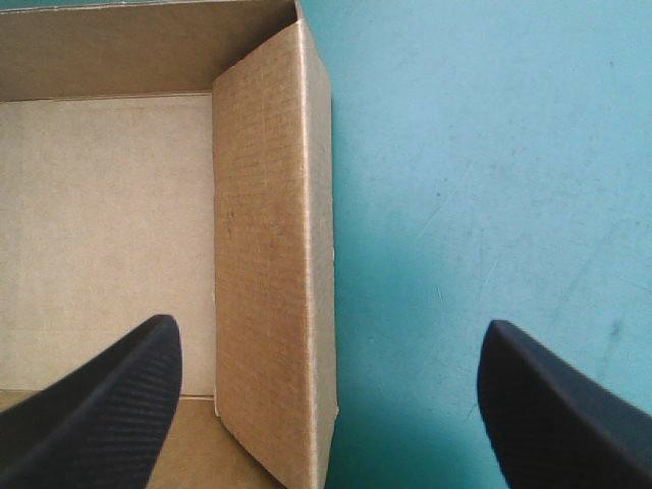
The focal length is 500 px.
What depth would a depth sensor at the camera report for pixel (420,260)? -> The camera is 0.286 m from pixel (420,260).
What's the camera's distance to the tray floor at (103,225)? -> That's 0.307 m.
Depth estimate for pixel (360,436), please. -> It's 0.285 m away.
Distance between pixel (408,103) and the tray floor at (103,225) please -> Around 0.196 m, point to point.
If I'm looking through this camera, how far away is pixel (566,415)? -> It's 0.083 m away.
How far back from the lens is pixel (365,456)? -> 0.284 m from the camera.
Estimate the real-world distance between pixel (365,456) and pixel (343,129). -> Estimated: 0.186 m.
